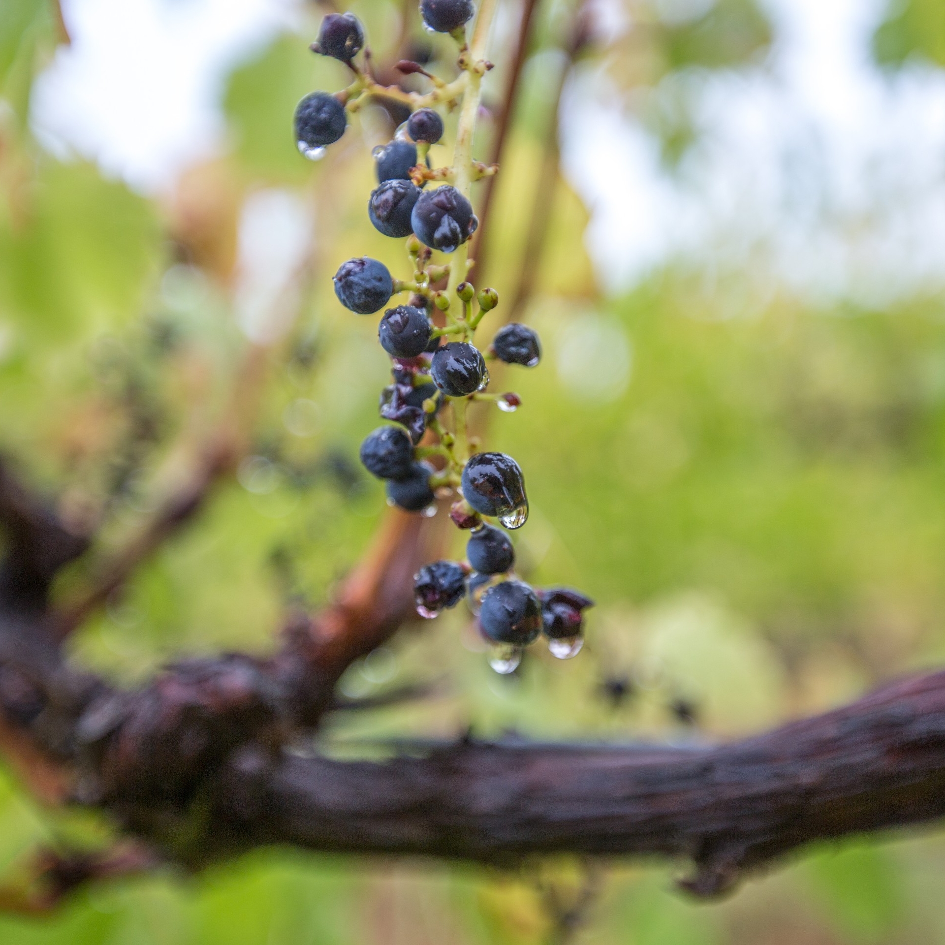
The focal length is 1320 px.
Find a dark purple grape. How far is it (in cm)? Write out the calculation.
Pixel: (496, 488)
Opposite edges: (473, 456), (522, 524)
Size in pixels = sqrt((522 - 473)^2 + (524 - 456)^2) = 84 px
Real size ≈ 1.6 cm
Depth = focal length * real size / size in pixels = 1320 * 1.6 / 84 = 25.1 cm
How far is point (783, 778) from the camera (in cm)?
33.7
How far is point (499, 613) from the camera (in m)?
0.269
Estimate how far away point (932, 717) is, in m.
0.312
